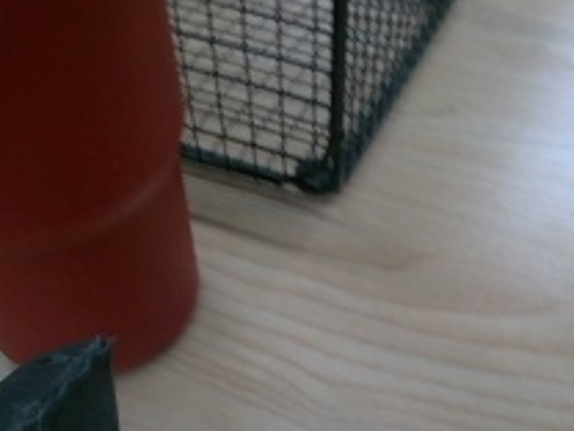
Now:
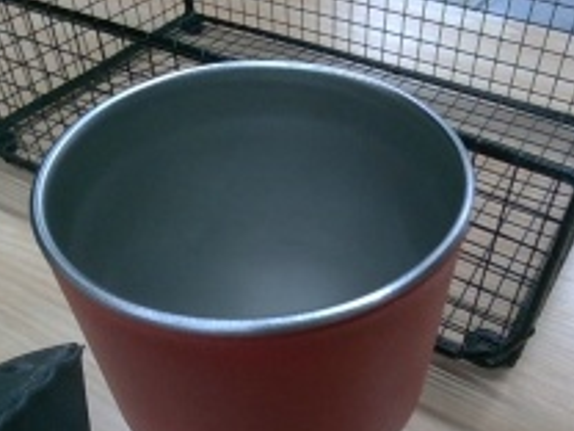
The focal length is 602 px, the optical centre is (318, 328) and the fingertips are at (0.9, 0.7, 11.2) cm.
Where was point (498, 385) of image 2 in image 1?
[326, 208]
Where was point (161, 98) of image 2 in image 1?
out of view
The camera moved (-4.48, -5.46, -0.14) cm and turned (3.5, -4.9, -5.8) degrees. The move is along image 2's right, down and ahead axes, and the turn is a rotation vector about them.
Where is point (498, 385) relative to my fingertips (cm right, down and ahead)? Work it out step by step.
Match in image 1: (326, 208)
Lens distortion: small
Without the rotation = (326, 208) rotated by (-3.5, 4.9, 5.8) degrees = (387, 249)
Disparity in y = 249 − 385 = -136 px
Pixels from centre = 249 − 328 = -79 px
Depth = (focal length × move down − pixels from centre × move ahead) ÷ disparity = (602 × (-5.46) − (-79) × (-0.14)) ÷ (-136) = (-3286.92 − 11.06) ÷ (-136) = -3297.98 ÷ (-136) = 24.2 cm
Right of the camera = (x − centre x) × depth ÷ focal length = (498 − 318) × 24.2 ÷ 602 = 7.2 cm
Down from the camera = (y − centre y) × depth ÷ focal length = (385 − 328) × 24.2 ÷ 602 = 2.3 cm
Offset = (right, down, depth) − fingertips = (7.2, 2.3, 24.2) − (0.9, 0.7, 11.2) = (6.3, 1.6, 13.0) cm
Is that point where the fingertips would close? no
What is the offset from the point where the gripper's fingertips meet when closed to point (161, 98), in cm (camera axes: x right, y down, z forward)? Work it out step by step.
Match in image 1: out of view, so can't triangulate
Estimated depth ≈ 14.1 cm
Right of the camera = (x − centre x) × depth ÷ focal length = (161 − 318) × 14.1 ÷ 602 = -3.7 cm
Down from the camera = (y − centre y) × depth ÷ focal length = (98 − 328) × 14.1 ÷ 602 = -5.4 cm
Offset = (right, down, depth) − fingertips = (-3.7, -5.4, 14.1) − (0.9, 0.7, 11.2) = (-4.6, -6.1, 2.9) cm
Is that point where the fingertips would close? no
